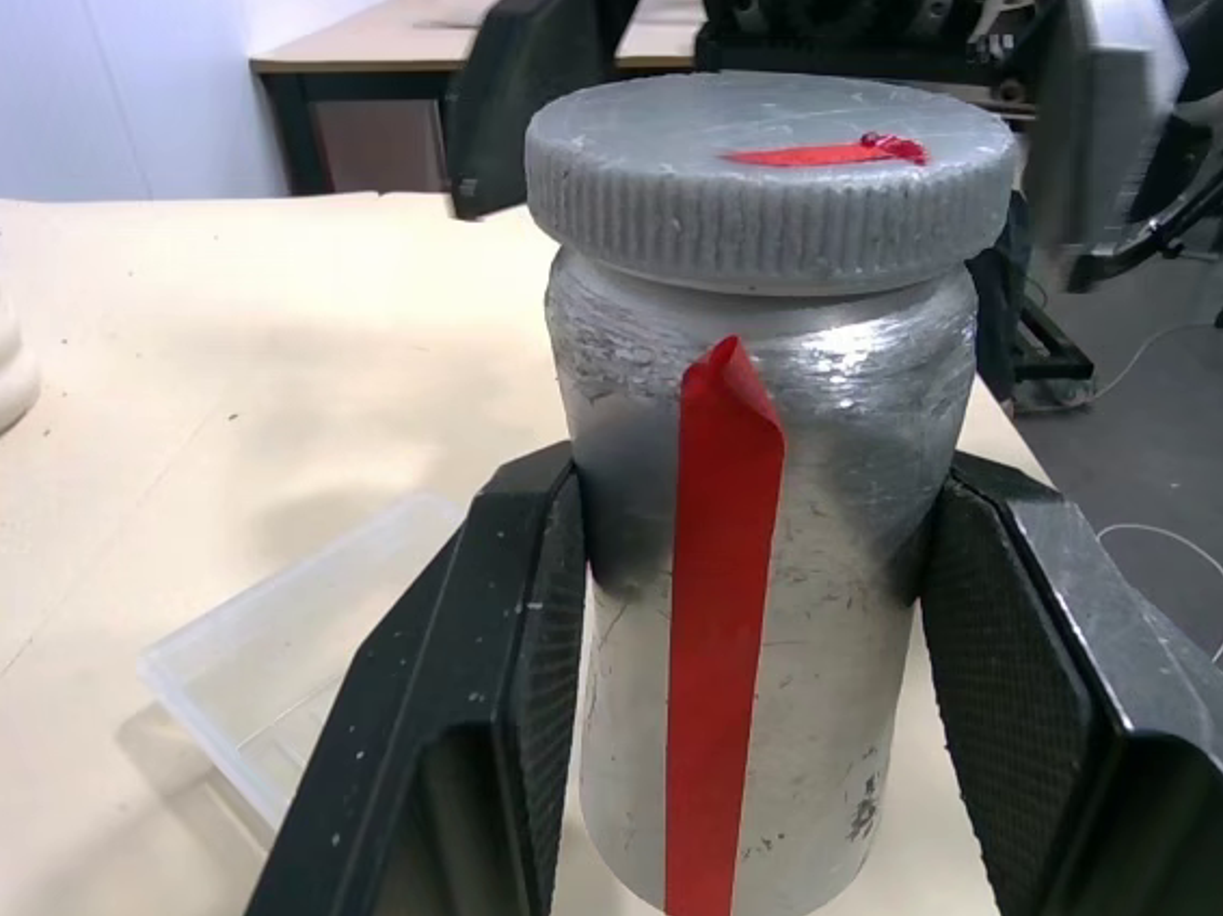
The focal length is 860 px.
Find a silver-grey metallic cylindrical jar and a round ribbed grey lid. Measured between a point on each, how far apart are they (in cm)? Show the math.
Silver-grey metallic cylindrical jar: pixel (755, 608), depth ≈ 8.2 cm
Round ribbed grey lid: pixel (772, 171), depth ≈ 6.7 cm
Offset across the image ≈ 3.8 cm
Depth offset = 8.2 − 6.7 = 1.5 cm
Total distance = √(offset across the image² + depth offset²) = √(3.8² + 1.5²) = 4.1 cm
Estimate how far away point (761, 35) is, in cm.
16.8
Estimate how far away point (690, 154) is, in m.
0.07
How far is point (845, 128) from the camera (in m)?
0.08
